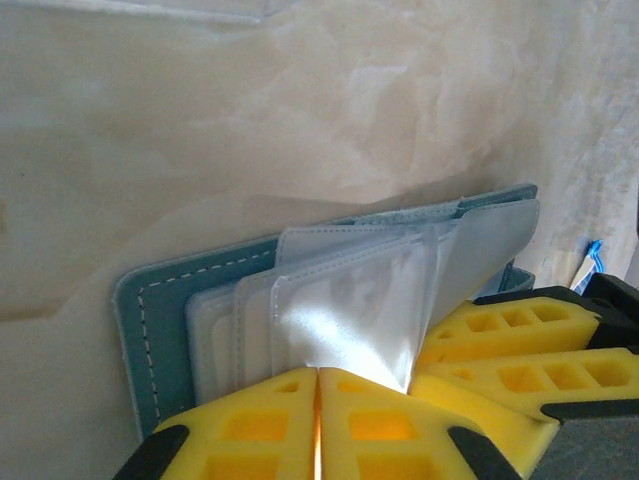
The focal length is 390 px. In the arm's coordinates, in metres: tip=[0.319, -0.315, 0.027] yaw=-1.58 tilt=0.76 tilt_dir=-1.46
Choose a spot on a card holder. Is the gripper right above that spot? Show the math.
Card holder: pixel (161, 301)
Spot straight below the gripper: (281, 361)
Offset right in the picture ≈ -0.029 m
Offset up in the picture ≈ 0.030 m
Picture right, in the arm's axes = (cos(yaw), sin(yaw)) = (cos(-1.58), sin(-1.58)) = (-0.009, -1.000)
Picture up, in the arm's axes = (-sin(yaw), cos(yaw)) = (1.000, -0.009)
Move = offset right * picture right + offset up * picture up = -0.029 * (-0.009, -1.000) + 0.030 * (1.000, -0.009) = (0.030, 0.029) m
Goal = tip + move = (0.319, -0.315) + (0.030, 0.029) = (0.349, -0.286) m
Distance to move = sqrt(0.030^2 + 0.029^2) = 0.042 m
Lined up (within 0.02 m)? 0.042 >= 0.02, so no
